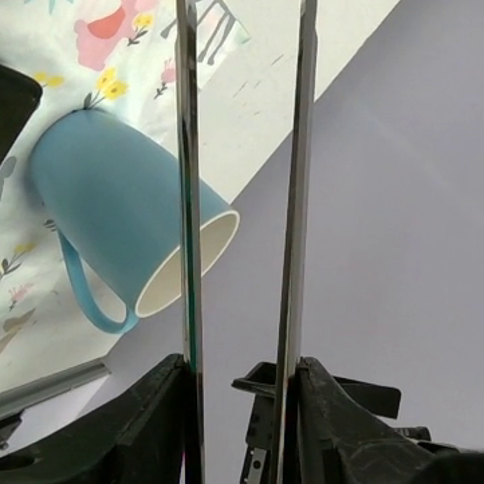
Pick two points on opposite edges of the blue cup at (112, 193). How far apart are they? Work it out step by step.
Physical size: about 12.2 cm
Edge pixels: (82, 111), (157, 311)
Apparent size = sqrt((157 - 82)^2 + (311 - 111)^2) = 214 px
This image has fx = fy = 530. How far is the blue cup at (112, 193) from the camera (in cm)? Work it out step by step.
Depth = focal length * physical size / apparent size = 530 * 12.2 / 214 = 30.2 cm
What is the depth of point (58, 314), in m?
0.48
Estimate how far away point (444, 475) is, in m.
0.04
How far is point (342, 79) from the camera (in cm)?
64.9
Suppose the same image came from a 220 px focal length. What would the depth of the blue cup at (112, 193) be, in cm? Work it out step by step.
Depth = focal length * physical size / apparent size = 220 * 12.2 / 214 = 12.5 cm
